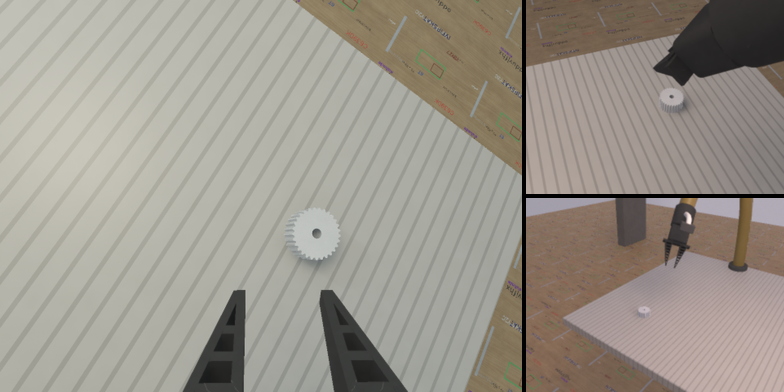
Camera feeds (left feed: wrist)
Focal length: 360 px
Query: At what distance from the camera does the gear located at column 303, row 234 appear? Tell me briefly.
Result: The gear located at column 303, row 234 sits about 11.3 in away.
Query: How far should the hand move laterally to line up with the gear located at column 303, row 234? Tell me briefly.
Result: Probably 1.1 in right.
